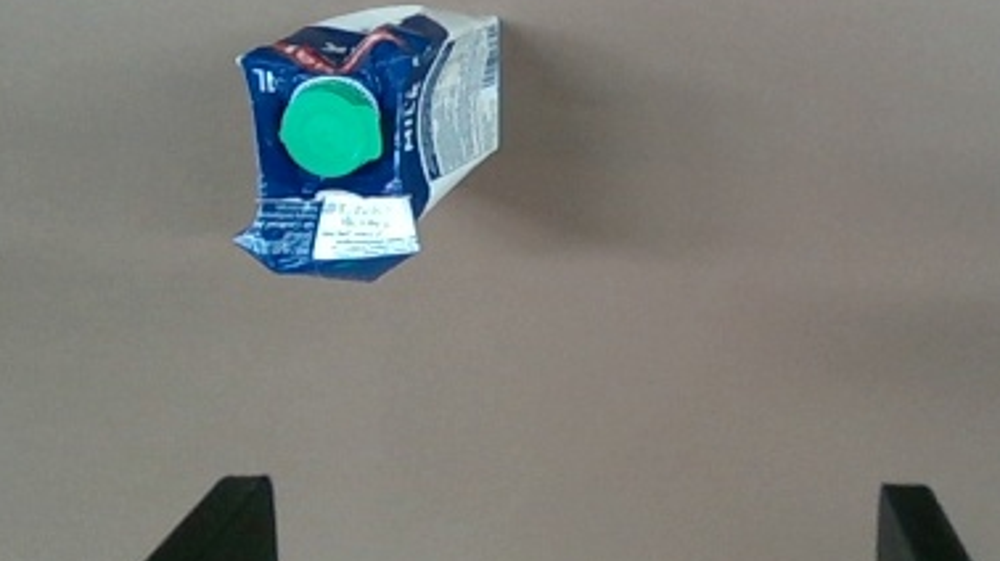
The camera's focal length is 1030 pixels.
(1) Tell me the width of the green cap in the real world.
A. 0.8 inches
B. 1.3 inches
Solution: B. 1.3 inches
(2) What depth does the camera see the green cap at?
A. 89.2 inches
B. 47.1 inches
C. 13.1 inches
D. 24.9 inches
Solution: C. 13.1 inches
